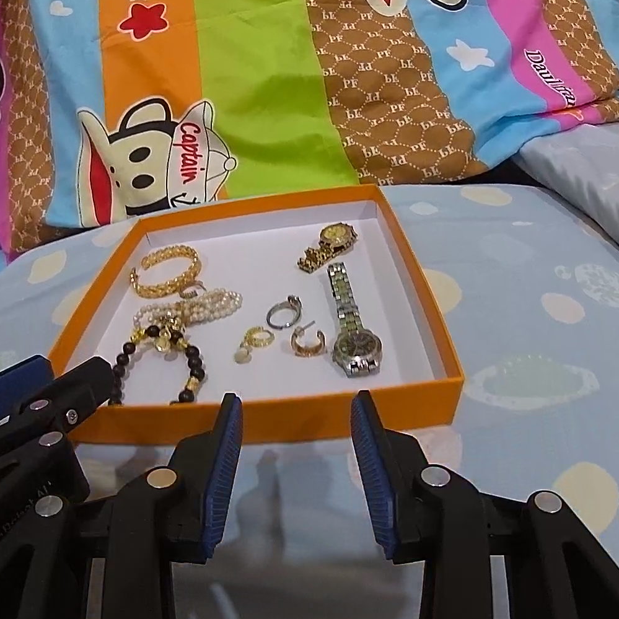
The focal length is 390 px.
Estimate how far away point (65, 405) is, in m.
0.111
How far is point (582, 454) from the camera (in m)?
0.127
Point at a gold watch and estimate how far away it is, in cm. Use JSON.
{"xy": [339, 236], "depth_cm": 27.0}
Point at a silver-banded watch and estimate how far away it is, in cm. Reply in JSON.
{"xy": [356, 351], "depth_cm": 19.2}
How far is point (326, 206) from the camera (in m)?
0.308
